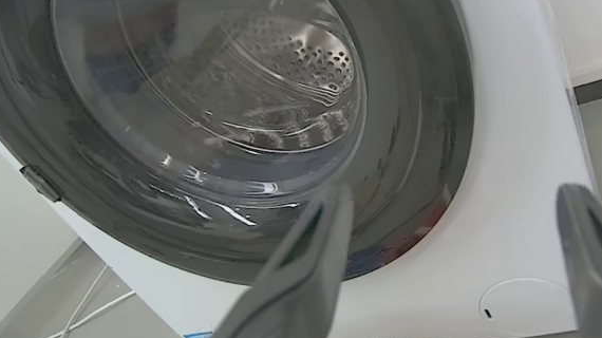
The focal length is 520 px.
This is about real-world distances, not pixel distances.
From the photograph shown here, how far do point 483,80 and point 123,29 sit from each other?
36.1cm

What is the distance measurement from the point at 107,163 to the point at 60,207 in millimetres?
113

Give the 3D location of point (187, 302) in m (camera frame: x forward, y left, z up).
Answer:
(0.766, 0.148, -0.180)

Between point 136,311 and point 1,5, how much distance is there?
2.866 feet

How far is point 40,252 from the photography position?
1.503 metres

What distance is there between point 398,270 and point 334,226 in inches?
20.95

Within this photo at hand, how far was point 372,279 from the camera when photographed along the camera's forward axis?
630 millimetres

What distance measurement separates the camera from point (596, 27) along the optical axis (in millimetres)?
901

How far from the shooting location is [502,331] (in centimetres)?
62.7

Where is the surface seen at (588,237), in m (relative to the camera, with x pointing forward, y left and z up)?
(0.083, -0.050, -0.012)

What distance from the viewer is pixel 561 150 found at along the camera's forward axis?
17.60 inches

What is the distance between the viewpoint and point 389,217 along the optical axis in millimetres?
509

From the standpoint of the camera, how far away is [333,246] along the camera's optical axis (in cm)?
9.8

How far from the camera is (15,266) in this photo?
4.765ft

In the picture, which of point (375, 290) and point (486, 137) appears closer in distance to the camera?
point (486, 137)

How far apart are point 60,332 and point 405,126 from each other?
1192mm

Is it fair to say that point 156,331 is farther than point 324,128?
Yes

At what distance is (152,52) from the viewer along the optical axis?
1.930ft

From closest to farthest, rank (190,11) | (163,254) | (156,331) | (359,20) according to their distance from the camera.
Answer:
(359,20) < (190,11) < (163,254) < (156,331)

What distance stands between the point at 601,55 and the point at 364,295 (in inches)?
27.21

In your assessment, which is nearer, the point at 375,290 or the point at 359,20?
the point at 359,20

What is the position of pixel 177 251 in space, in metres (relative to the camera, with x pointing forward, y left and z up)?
(0.653, 0.136, -0.094)

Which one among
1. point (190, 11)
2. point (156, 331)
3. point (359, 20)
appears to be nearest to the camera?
point (359, 20)
